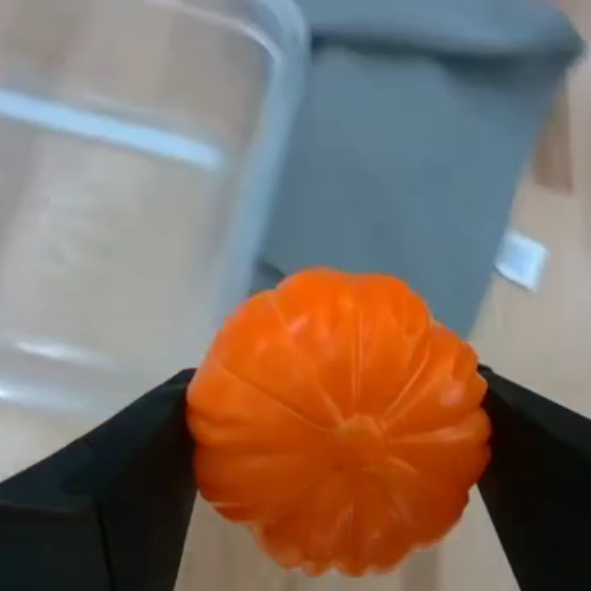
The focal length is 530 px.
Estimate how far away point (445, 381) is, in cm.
8.0
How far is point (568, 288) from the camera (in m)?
0.263
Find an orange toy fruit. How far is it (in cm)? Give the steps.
Location: (339, 426)
Edges: (227, 323), (452, 522)
Span in the image = √((452 - 227)² + (522 - 323)²) = 300 px
Actual span ≈ 4.6 cm
Depth = focal length · actual span / span in the image = 530 · 4.6 / 300 = 8.1 cm
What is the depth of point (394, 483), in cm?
7.8
